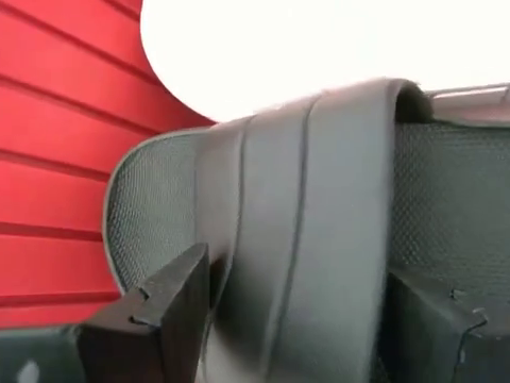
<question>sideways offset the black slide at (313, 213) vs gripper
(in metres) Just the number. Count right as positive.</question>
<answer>0.006</answer>
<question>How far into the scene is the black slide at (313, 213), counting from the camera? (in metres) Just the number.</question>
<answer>0.089</answer>
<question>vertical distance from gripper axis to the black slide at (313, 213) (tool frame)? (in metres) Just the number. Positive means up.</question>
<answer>0.020</answer>
